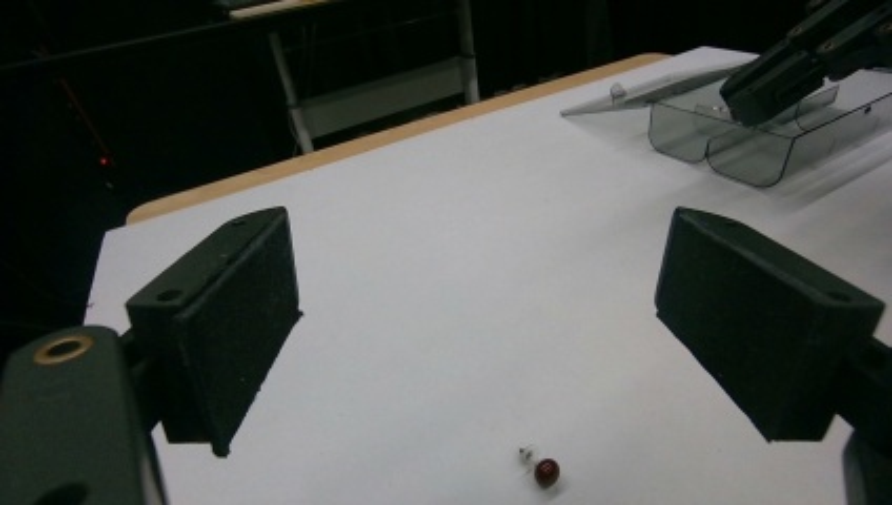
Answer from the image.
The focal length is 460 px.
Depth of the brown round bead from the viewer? The brown round bead sits about 0.19 m away.
